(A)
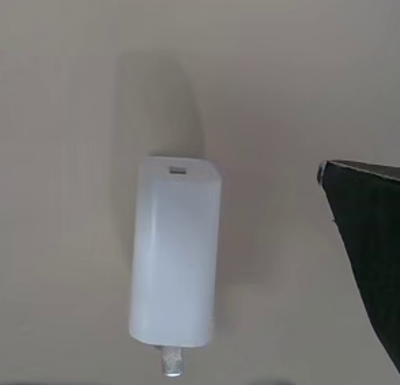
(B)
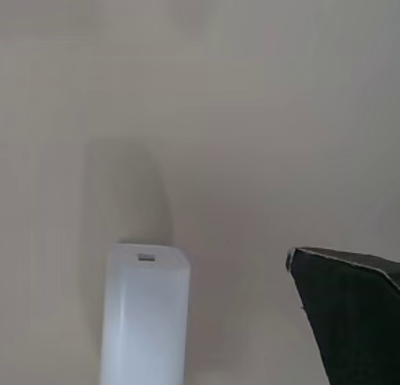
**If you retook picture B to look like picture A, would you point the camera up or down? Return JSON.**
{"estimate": "down"}

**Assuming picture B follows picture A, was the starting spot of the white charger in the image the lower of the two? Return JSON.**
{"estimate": "no"}

